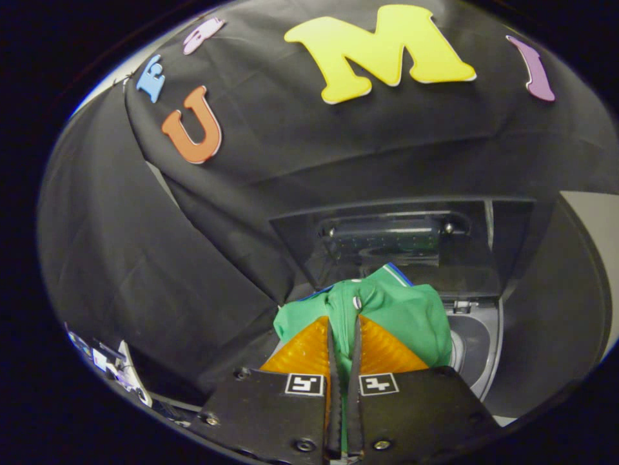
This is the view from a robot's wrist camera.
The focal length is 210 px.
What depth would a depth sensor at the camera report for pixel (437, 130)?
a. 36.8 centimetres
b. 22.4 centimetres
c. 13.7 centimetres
a
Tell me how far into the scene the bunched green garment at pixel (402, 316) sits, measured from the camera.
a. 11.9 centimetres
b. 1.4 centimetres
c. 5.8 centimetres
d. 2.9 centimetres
a
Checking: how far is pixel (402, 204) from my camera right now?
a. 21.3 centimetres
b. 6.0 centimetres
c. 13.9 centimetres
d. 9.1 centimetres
a
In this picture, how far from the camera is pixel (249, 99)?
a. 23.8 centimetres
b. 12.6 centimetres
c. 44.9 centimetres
c
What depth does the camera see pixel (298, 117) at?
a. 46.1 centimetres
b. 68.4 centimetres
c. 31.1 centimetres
a
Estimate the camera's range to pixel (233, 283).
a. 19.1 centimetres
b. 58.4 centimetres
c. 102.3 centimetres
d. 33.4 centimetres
c
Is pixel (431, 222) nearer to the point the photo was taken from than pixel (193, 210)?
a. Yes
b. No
a
